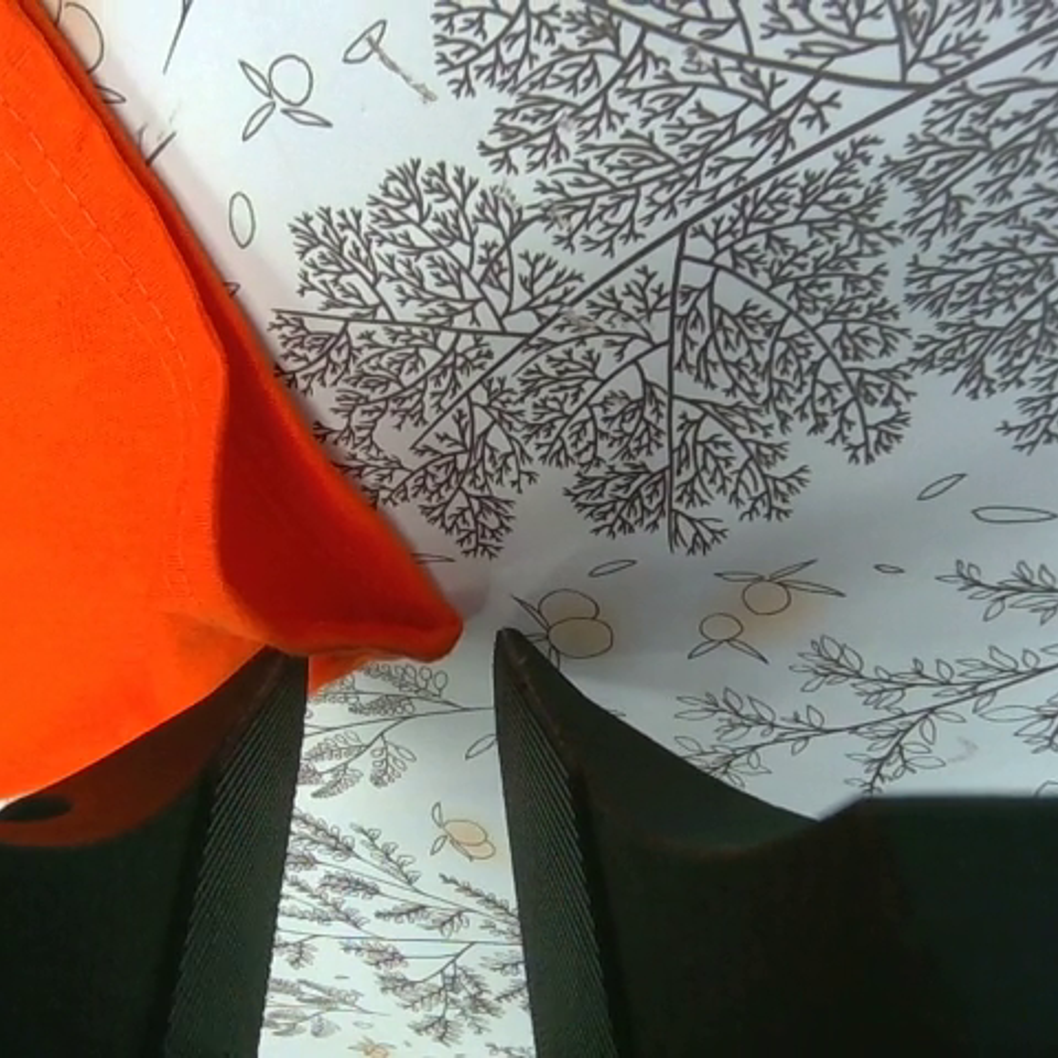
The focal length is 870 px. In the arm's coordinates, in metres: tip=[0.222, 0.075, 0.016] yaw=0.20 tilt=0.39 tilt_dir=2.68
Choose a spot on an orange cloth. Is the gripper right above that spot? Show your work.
Orange cloth: at (20, 497)
Going straight down, the gripper lands at: (398, 649)
Gap right in the image ≈ -0.076 m
Gap up in the image ≈ 0.014 m
Image right, in the arm's axes = (cos(yaw), sin(yaw)) = (cos(0.20), sin(0.20)) = (0.980, 0.199)
Image up, in the arm's axes = (-sin(yaw), cos(yaw)) = (-0.199, 0.980)
Move = gap right × image right + gap up × image up = -0.076 × (0.980, 0.199) + 0.014 × (-0.199, 0.980) = (-0.077, -0.001) m
Goal = tip + move = (0.222, 0.075) + (-0.077, -0.001) = (0.145, 0.074) m
Distance to move = √((-0.077)² + (-0.001)²) = 0.077 m
Lined up (within 0.02 m)? 0.077 ≥ 0.02, so no
